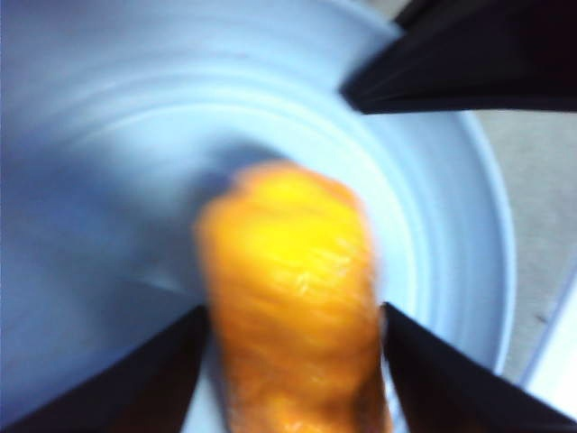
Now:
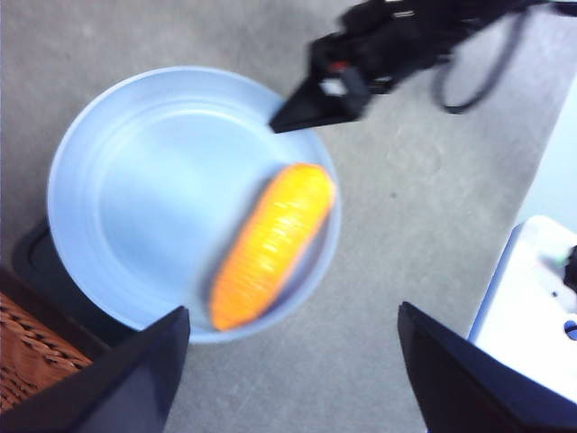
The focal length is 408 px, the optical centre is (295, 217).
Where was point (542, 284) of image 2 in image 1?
out of view
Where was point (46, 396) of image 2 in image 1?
on the gripper
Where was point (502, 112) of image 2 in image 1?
out of view
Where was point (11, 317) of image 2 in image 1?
out of view
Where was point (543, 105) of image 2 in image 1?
out of view
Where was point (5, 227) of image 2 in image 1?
out of view
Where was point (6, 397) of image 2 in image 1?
out of view
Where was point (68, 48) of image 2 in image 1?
out of view
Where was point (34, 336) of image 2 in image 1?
out of view
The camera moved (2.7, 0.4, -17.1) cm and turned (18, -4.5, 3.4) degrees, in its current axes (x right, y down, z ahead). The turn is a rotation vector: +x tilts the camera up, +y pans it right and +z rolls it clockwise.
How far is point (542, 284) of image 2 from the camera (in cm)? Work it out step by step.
In image 1: out of view, so can't triangulate
Depth by eye ≈ 42.8 cm
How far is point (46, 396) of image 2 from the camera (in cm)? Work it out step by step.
In image 1: it moves with the camera, so can't triangulate
Depth by eye ≈ 7.6 cm
